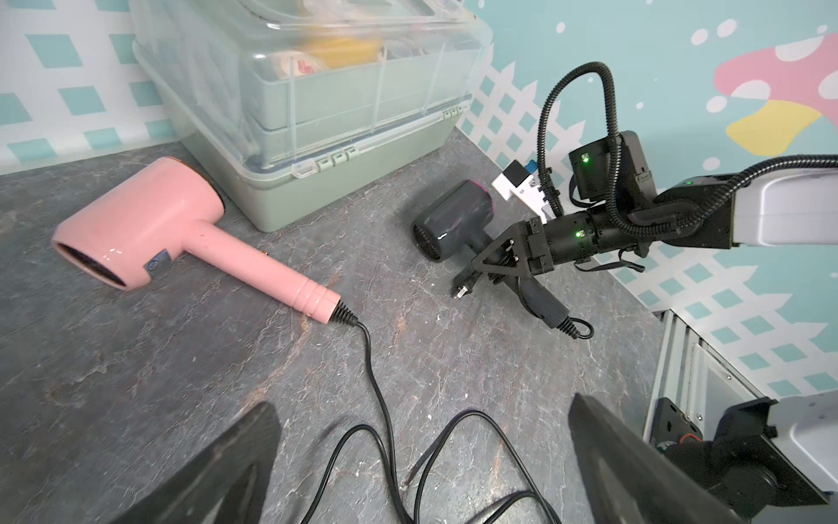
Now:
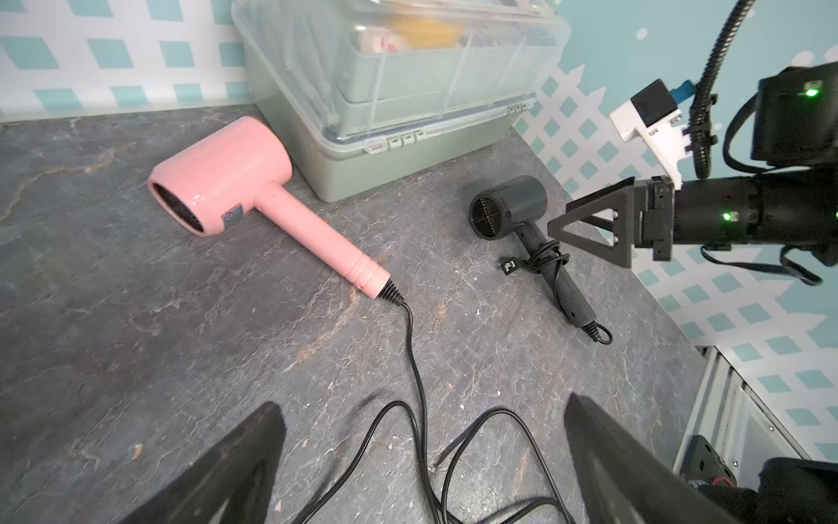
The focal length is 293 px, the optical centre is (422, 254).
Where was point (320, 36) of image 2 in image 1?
[221, 68]
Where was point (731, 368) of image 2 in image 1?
[687, 327]
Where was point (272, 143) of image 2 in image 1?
[195, 182]
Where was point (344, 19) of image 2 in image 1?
[240, 49]
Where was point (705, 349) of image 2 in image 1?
[662, 313]
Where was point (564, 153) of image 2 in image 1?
[510, 147]
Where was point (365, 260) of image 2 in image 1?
[311, 286]
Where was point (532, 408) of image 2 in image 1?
[501, 403]
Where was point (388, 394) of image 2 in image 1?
[351, 419]
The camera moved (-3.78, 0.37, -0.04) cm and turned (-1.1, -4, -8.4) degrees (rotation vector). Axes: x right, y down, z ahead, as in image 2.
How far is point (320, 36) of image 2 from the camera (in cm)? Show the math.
In image 1: (221, 68)
Lens distortion: small, but non-square pixels can throw off triangulation
Depth by eye ≈ 24.2 cm
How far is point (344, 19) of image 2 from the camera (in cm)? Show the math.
In image 1: (240, 49)
Lens distortion: small, but non-square pixels can throw off triangulation
Depth by eye ≈ 21.9 cm
